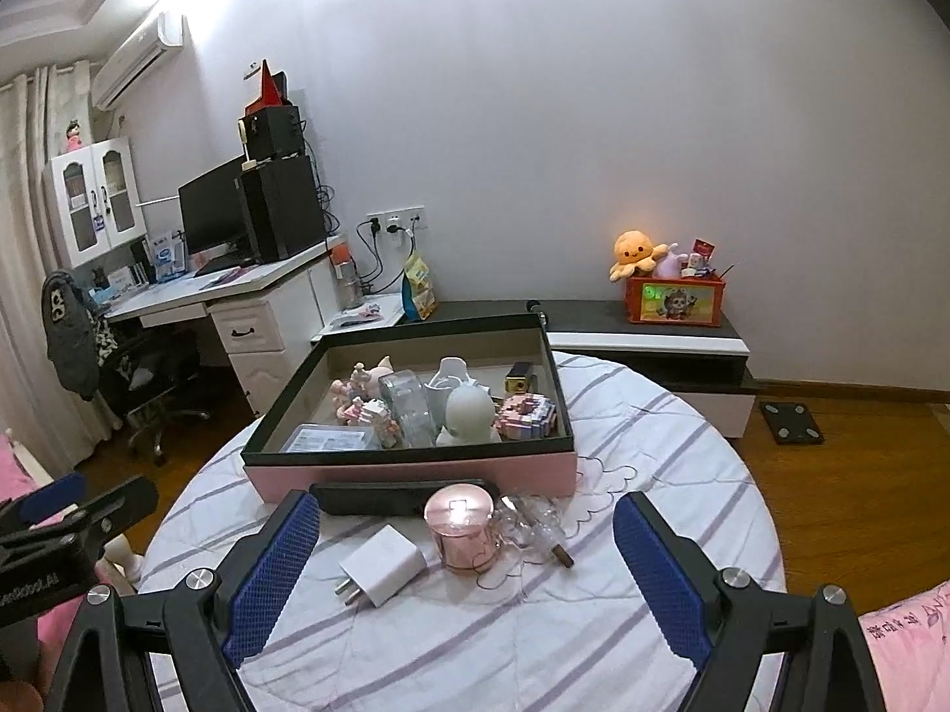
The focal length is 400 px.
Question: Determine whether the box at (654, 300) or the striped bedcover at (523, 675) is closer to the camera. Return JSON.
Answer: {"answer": "striped bedcover"}

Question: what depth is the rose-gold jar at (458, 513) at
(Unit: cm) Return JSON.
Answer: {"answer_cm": 24.8}

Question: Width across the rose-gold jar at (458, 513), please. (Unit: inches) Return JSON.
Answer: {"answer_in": 1.5}

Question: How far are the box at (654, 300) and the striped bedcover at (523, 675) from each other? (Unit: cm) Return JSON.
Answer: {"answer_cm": 121.7}

